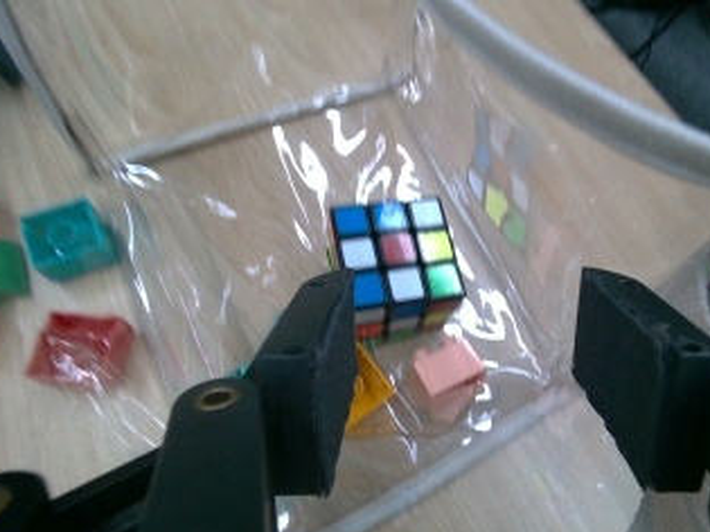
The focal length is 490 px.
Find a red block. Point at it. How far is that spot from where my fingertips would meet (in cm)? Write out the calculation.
Where the fingertips would meet: pixel (464, 299), depth ≈ 11.2 cm
Red block: pixel (82, 350), depth ≈ 23.4 cm
Forward = object depth − fingertip depth = 23.4 − 11.2 = 12.2 cm
Right of the fingertips ≈ -17.3 cm
Down from the fingertips ≈ 3.2 cm
Distance = √(forward² + right² + down²) = √(12.2² + (-17.3)² + 3.2²) = 21.4 cm
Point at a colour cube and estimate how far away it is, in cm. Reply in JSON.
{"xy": [391, 233], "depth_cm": 23.6}
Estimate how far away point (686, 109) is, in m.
1.368
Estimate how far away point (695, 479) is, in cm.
7.1
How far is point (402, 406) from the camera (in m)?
0.259
